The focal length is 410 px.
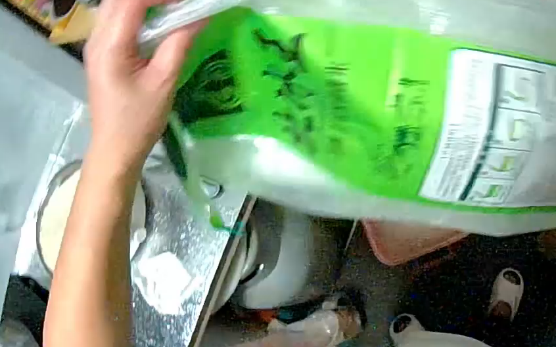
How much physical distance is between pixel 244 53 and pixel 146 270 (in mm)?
589

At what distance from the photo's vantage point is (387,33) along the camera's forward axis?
27.1 centimetres

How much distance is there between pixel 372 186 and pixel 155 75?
0.219 metres

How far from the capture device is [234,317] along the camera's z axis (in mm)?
1087

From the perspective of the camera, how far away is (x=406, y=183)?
0.346m

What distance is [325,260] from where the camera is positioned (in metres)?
1.164

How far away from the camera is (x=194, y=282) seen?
2.442 ft

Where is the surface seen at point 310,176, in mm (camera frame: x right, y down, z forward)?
(34, 3, 427)

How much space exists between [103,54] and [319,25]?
148mm

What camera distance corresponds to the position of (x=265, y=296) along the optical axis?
1.017m

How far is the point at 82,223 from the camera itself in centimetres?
28.2

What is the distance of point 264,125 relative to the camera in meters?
0.399

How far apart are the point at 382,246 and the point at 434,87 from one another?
37.15 inches

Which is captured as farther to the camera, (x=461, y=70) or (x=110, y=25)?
(x=461, y=70)

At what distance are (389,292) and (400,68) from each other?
3.624 feet

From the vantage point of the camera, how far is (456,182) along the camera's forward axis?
33.2cm

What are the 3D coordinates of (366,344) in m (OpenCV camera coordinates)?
(0.308, 0.611, 1.323)

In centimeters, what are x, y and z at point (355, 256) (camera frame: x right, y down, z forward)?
(24.1, 26.0, 122.7)

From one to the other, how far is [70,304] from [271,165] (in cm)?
25.1
